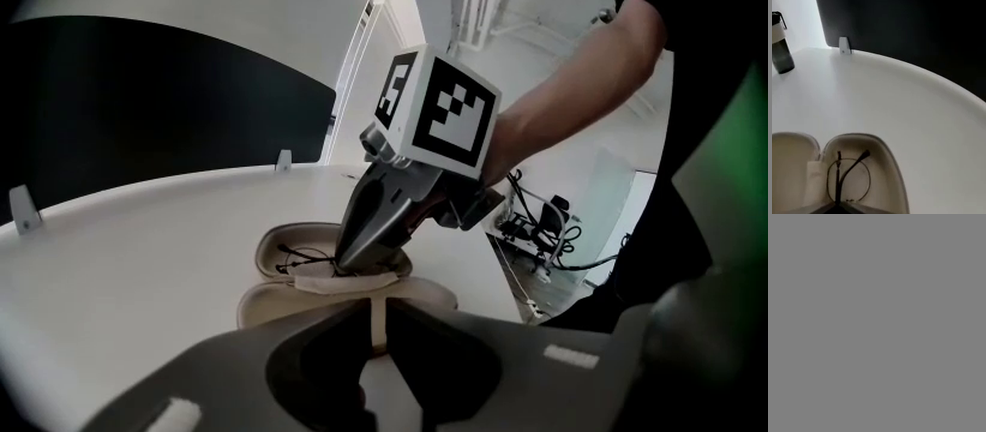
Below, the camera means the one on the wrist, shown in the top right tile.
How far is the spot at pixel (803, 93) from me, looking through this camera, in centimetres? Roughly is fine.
23

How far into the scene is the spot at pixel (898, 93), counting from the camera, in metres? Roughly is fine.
0.25

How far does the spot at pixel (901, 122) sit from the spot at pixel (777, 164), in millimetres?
192

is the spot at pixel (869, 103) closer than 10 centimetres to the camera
No

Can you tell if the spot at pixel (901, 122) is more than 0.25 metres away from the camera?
No

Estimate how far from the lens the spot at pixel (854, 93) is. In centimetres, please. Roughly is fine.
24

